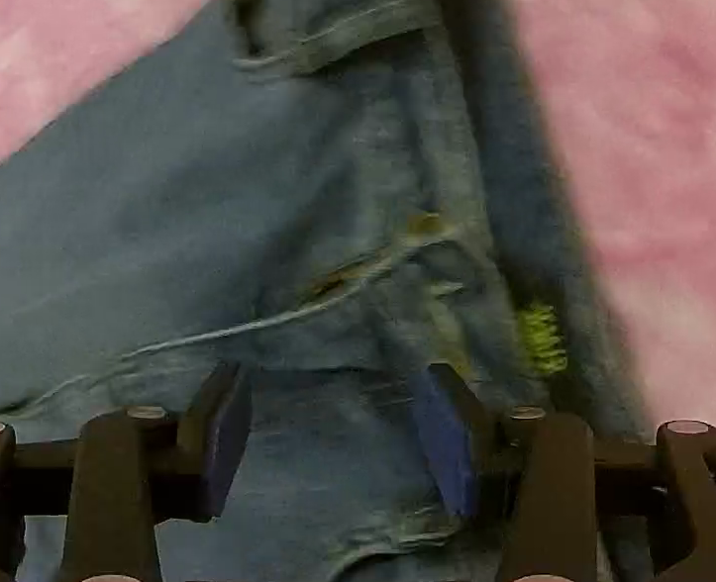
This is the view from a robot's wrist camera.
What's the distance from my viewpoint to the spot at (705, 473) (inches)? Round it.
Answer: Around 3in
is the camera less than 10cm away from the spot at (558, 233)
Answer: No
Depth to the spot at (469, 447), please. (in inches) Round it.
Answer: Around 4in
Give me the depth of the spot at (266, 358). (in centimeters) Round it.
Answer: Around 25cm
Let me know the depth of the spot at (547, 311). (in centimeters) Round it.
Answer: Around 20cm
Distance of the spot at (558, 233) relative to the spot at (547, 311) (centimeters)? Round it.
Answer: Around 2cm
